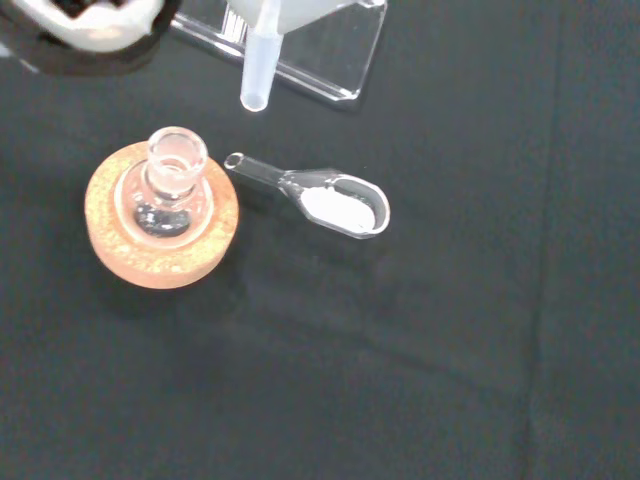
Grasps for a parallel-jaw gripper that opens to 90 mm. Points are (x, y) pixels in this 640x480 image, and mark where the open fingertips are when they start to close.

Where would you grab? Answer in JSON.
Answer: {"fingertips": [[138, 117], [240, 214]]}

